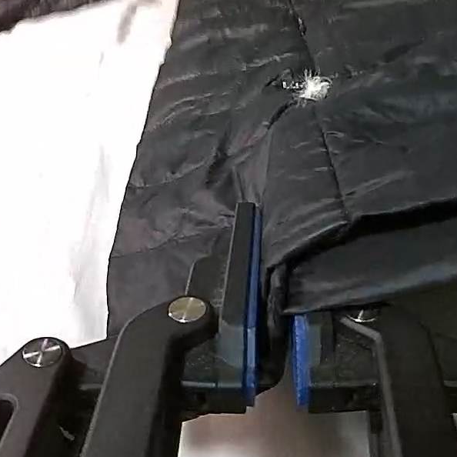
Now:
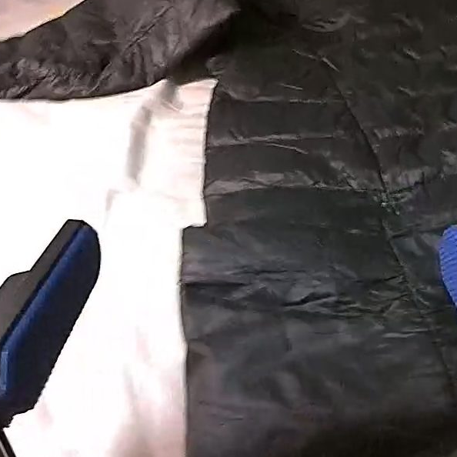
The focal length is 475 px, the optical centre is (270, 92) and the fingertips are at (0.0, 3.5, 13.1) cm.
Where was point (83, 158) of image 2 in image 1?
[86, 38]
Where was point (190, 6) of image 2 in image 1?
out of view
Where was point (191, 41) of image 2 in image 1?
out of view
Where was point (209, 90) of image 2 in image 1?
out of view
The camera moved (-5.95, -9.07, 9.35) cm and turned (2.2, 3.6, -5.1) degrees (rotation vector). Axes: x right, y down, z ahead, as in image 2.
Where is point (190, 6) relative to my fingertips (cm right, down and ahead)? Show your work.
In image 1: out of view, so can't triangulate
Depth ≈ 36.3 cm
Right of the camera ≈ -6.2 cm
Down from the camera ≈ -6.7 cm
From the fingertips = (right, down, depth) - fingertips = (-6.2, -6.7, 36.3) - (0.0, 3.5, 13.1) = (-6.2, -10.2, 23.2) cm
Would the fingertips close on that exact spot? no
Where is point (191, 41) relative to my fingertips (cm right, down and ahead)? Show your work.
In image 1: out of view, so can't triangulate
Depth ≈ 34.7 cm
Right of the camera = (x - centre x) × depth / focal length = (191 - 270) × 34.7 / 475 = -5.8 cm
Down from the camera = (y - centre y) × depth / focal length = (41 - 92) × 34.7 / 475 = -3.7 cm
From the fingertips = (right, down, depth) - fingertips = (-5.8, -3.7, 34.7) - (0.0, 3.5, 13.1) = (-5.8, -7.2, 21.6) cm
Would the fingertips close on that exact spot? no
